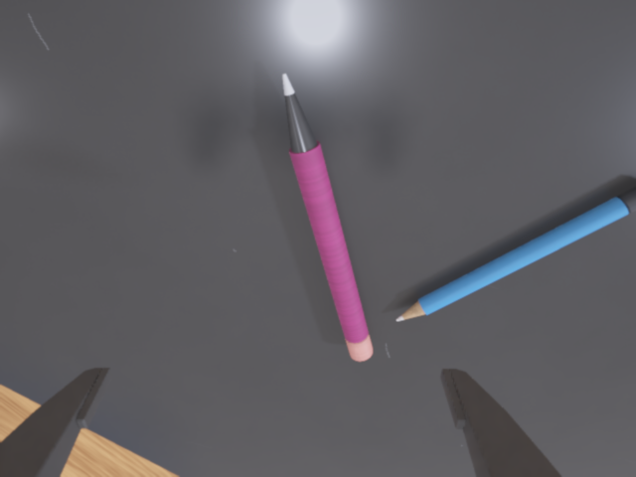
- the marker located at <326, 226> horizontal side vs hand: Right.
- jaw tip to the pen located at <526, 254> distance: 0.13 m.
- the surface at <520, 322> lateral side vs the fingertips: Right.
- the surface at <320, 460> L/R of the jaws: Right.
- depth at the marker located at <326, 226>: 0.18 m.
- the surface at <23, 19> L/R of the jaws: Left.
